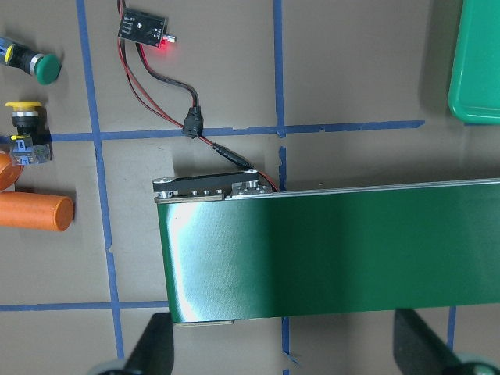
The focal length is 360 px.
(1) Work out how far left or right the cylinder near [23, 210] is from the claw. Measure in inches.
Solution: 12.0 inches left.
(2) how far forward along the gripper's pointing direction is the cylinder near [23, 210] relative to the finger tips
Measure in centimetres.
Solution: Roughly 30.1 centimetres.
